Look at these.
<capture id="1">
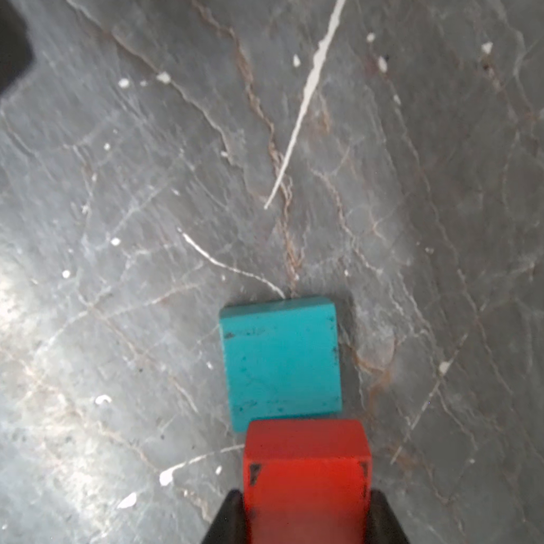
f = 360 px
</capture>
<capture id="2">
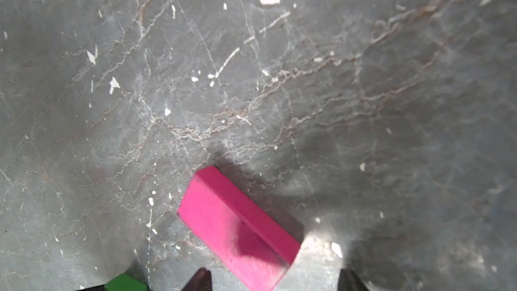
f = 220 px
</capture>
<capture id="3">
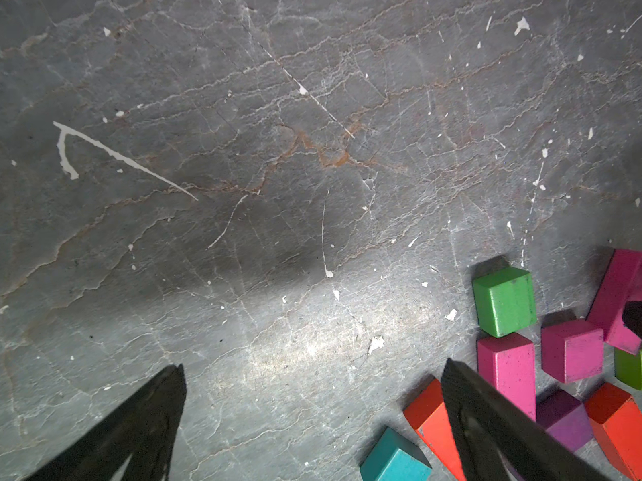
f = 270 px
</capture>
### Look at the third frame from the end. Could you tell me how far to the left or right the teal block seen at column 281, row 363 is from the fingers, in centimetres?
0.8 cm left

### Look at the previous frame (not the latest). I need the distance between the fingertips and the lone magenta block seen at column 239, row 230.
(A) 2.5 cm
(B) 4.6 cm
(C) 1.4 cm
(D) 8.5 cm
A

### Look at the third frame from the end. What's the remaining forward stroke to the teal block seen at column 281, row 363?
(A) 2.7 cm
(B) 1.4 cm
B

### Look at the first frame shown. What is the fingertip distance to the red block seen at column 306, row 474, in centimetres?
2.0 cm

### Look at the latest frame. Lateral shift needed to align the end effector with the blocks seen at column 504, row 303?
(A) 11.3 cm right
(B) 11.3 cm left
A

